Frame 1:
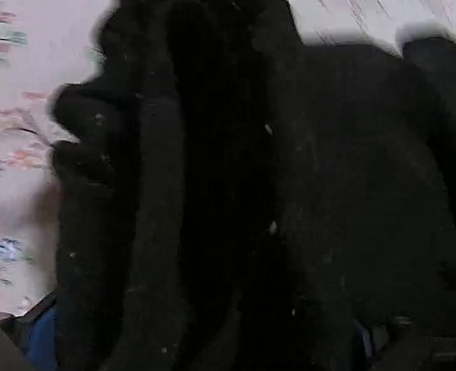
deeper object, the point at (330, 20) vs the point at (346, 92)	point at (330, 20)
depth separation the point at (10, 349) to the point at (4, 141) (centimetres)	8.5
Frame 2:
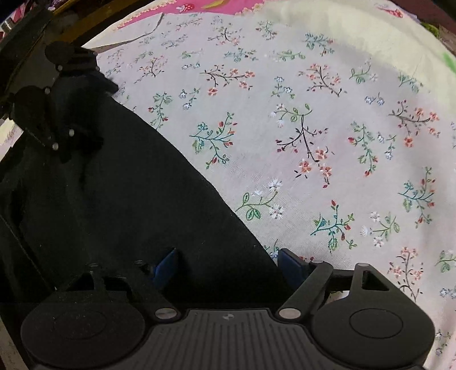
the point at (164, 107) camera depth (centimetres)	21.6
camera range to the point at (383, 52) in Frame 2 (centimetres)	15.7
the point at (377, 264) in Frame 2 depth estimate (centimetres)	14.3
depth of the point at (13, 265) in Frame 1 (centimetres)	15.1
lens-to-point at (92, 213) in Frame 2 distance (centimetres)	16.9
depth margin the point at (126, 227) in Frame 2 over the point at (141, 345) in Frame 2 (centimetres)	12.5
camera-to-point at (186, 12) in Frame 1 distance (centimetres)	11.3
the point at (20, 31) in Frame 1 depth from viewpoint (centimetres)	19.0
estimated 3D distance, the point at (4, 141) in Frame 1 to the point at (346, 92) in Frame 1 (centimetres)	13.7
